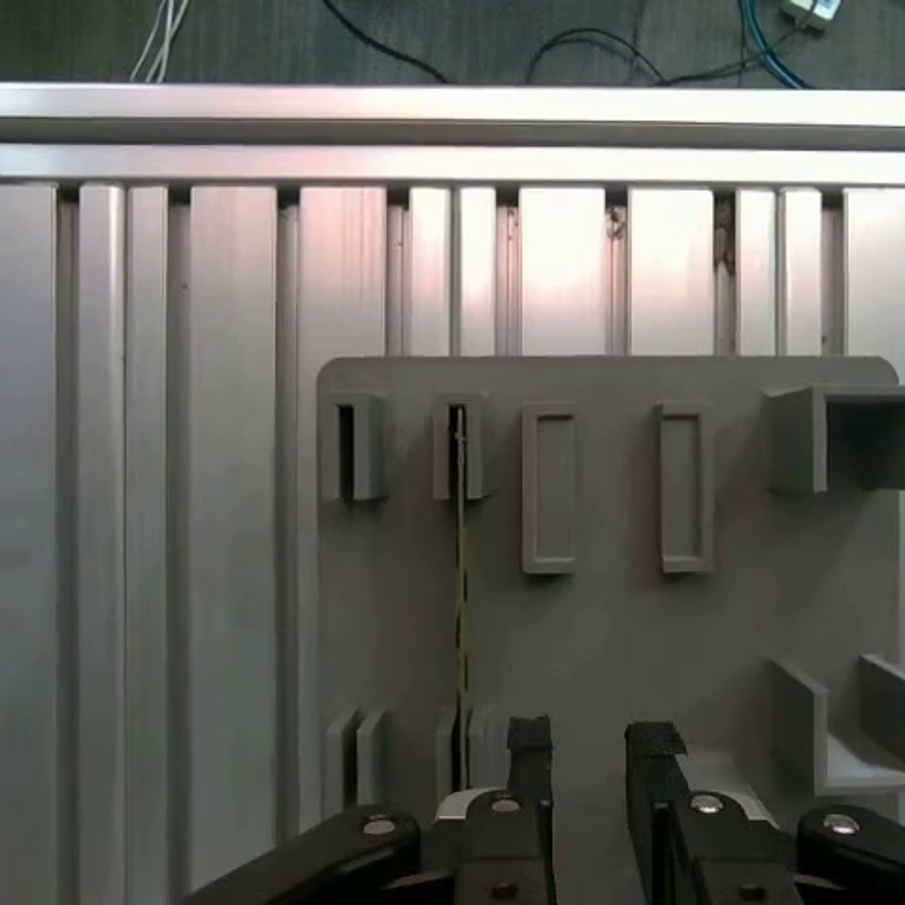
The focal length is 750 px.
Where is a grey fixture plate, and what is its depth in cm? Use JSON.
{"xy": [634, 630], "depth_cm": 26.4}
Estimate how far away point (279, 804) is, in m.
0.270
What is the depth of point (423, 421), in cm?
26.2
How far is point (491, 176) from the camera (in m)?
0.271
